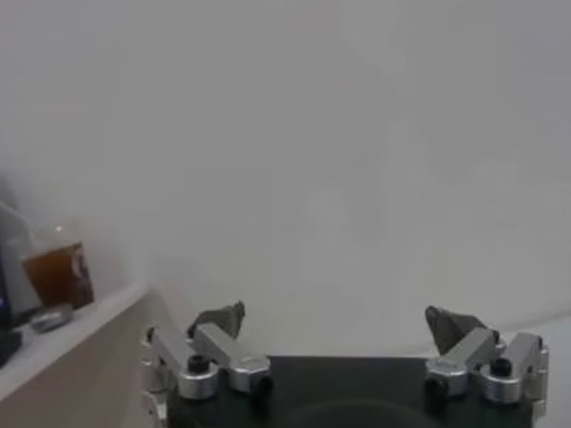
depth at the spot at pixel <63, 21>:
28 in
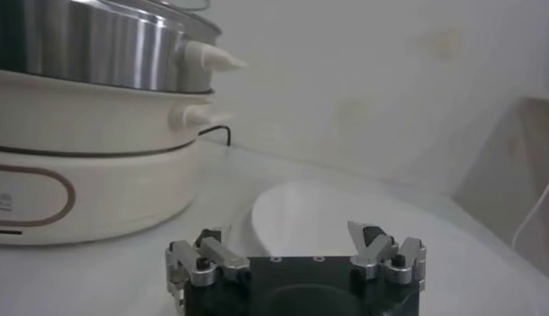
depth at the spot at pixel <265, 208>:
15 in
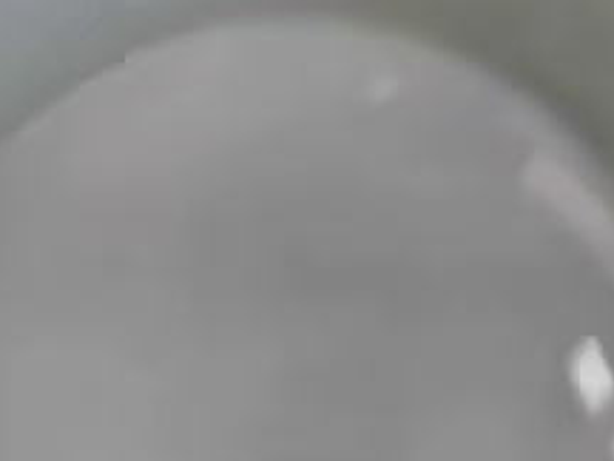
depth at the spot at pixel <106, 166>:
15 in
